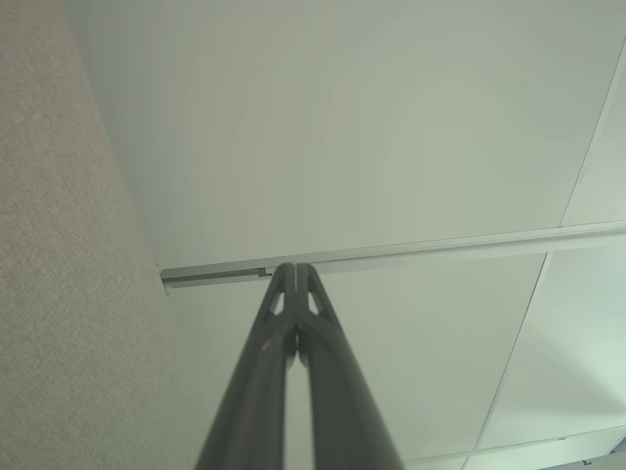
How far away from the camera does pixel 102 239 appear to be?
295 millimetres

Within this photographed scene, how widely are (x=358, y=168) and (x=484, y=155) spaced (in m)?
0.231

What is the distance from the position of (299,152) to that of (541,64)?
41.8 cm

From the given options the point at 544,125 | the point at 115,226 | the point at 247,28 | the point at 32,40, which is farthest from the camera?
the point at 544,125

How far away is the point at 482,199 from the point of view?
2.053ft

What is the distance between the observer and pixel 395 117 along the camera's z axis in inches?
21.23

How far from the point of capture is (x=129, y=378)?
11.76 inches

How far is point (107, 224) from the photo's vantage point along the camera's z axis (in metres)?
0.310

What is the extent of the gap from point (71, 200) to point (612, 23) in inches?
31.35

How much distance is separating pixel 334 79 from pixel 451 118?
21.1 centimetres

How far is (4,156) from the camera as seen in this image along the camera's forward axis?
19.1cm

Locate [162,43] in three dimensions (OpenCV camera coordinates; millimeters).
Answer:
(-225, -286, 469)

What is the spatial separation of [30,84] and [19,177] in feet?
0.269

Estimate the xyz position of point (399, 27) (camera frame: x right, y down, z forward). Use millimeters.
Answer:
(130, -312, 484)

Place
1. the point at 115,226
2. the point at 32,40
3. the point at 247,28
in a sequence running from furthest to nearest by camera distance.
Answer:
the point at 247,28
the point at 115,226
the point at 32,40

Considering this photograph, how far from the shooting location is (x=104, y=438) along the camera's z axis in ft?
0.795

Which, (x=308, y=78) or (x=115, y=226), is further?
(x=308, y=78)

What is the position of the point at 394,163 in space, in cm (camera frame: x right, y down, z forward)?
(14.5, -12.7, 57.4)

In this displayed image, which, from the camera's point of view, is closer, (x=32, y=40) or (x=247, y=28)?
(x=32, y=40)

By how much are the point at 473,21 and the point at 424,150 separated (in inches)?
7.82

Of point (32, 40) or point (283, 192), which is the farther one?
point (283, 192)

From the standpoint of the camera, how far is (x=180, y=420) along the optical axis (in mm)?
421

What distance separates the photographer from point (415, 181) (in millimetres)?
595
